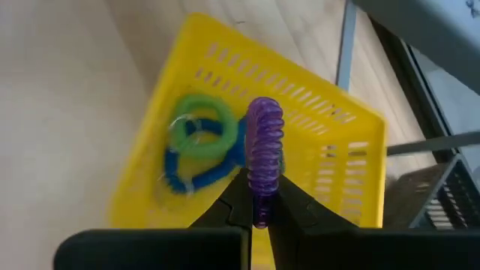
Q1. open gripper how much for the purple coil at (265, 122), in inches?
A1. 0.4 inches

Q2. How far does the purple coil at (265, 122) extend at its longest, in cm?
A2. 4.6 centimetres

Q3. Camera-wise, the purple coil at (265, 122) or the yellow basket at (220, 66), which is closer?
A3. The purple coil

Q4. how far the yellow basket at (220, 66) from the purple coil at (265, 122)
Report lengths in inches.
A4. 3.5 inches

